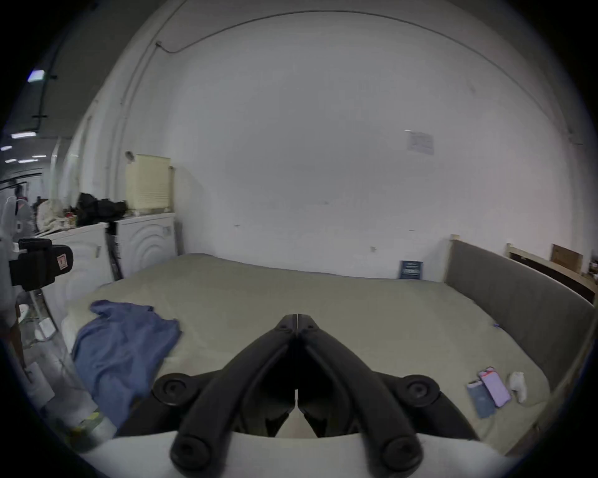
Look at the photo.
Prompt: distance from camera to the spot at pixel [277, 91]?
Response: 1037 millimetres or so.

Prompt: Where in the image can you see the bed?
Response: [324, 301]

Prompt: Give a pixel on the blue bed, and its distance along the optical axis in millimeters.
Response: I can't see the blue bed here.

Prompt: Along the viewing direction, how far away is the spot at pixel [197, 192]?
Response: 1347 millimetres or so.

